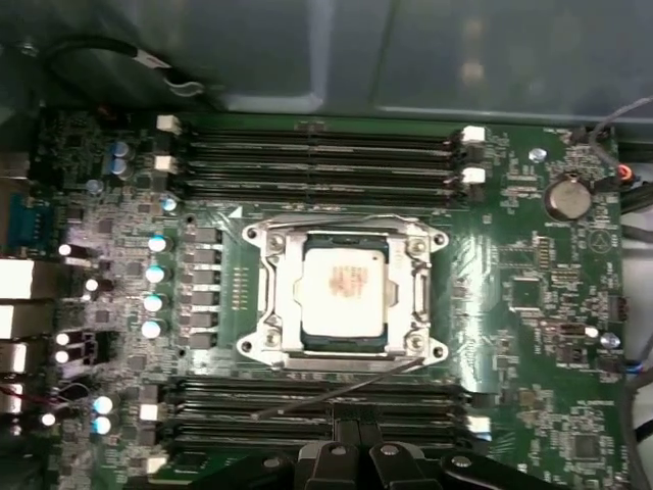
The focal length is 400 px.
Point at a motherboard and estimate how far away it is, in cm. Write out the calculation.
Pixel: (257, 262)
Opposite edges: (19, 300), (623, 300)
Apparent size = 623 − 19 = 604 px
Physical size ≈ 28.6 cm
Distance = focal length × physical size ÷ apparent size = 400 × 28.6 ÷ 604 = 18.9 cm
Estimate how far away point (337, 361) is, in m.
0.20
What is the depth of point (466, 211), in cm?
20.7
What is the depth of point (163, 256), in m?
0.20
